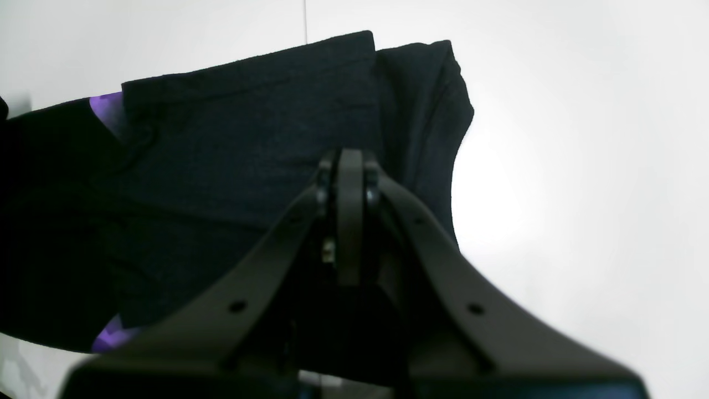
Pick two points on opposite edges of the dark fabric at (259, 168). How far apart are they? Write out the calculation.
True size ≈ 28.3 cm
Endpoints: (87, 217), (472, 108)
Apparent size = √((472 − 87)² + (217 − 108)²) = 400 px
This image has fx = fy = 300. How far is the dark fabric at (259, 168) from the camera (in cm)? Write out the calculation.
Distance from the camera = focal length × true size ÷ apparent size = 300 × 28.3 ÷ 400 = 21.2 cm
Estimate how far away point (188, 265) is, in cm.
20.1
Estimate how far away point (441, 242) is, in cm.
7.7
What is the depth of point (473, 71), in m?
0.198
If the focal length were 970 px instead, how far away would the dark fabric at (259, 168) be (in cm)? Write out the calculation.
Distance from the camera = focal length × true size ÷ apparent size = 970 × 28.3 ÷ 400 = 68.6 cm
